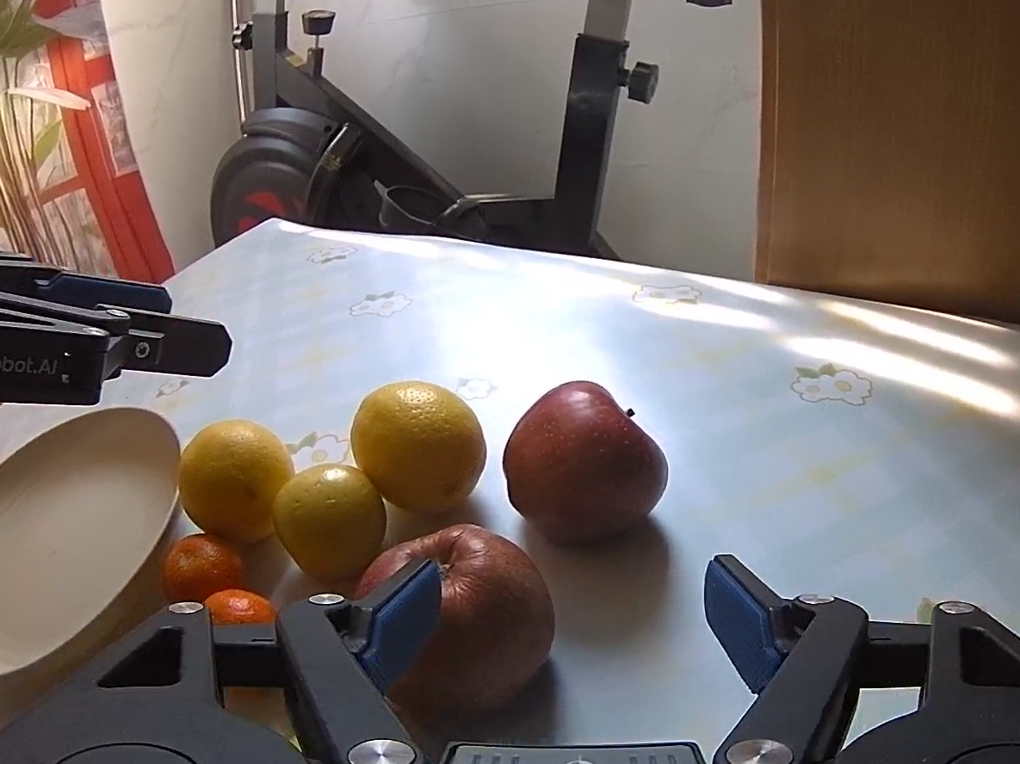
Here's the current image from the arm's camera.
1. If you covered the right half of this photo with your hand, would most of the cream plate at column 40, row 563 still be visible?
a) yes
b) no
a)
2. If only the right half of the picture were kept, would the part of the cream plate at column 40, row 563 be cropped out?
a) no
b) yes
b)
